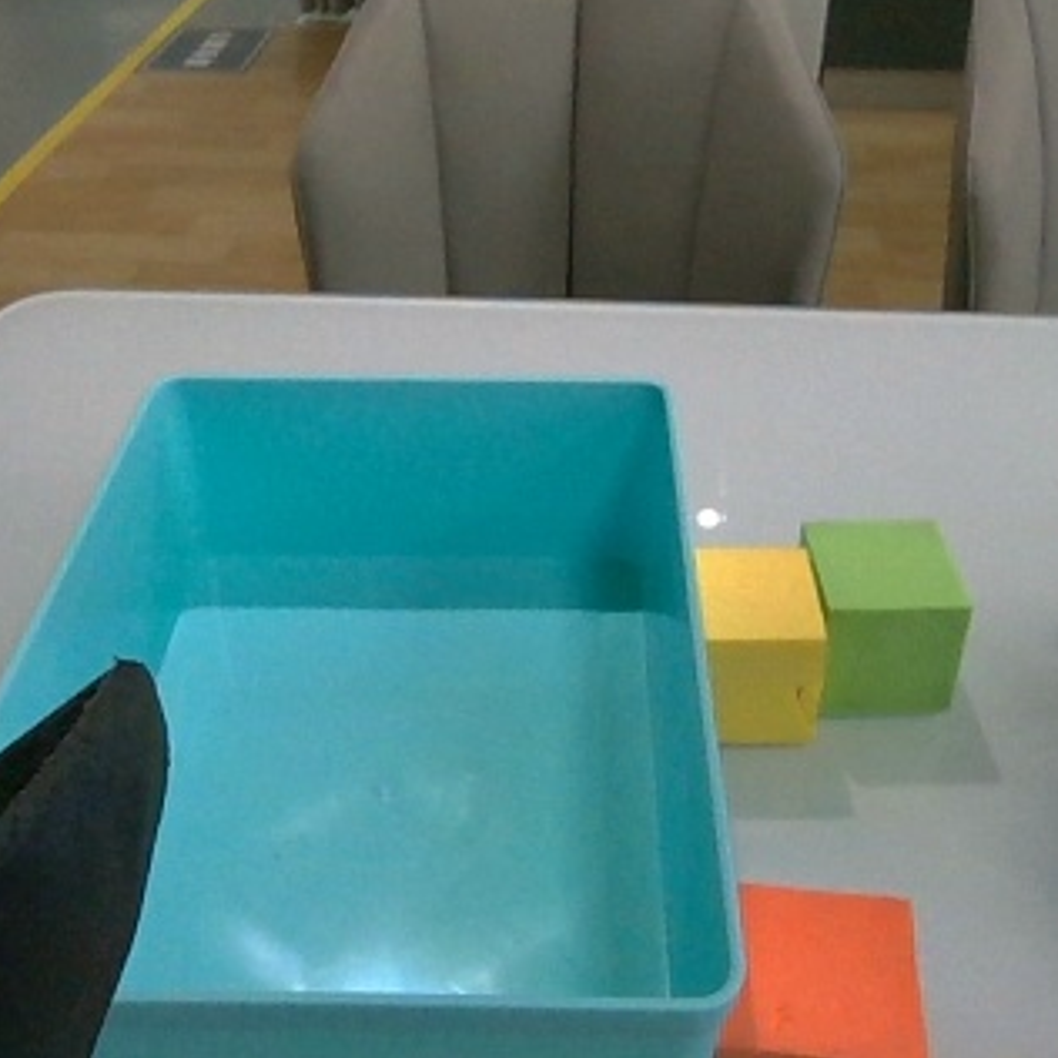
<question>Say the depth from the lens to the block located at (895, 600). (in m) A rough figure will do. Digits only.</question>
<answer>0.54</answer>
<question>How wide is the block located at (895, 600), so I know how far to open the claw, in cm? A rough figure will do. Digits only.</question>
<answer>6</answer>
